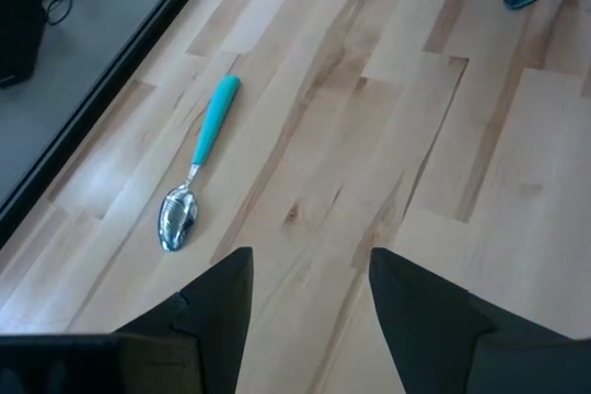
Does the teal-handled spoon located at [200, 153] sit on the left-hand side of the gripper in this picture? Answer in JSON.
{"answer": true}
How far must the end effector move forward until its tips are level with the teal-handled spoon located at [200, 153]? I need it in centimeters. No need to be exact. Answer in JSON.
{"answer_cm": 24}
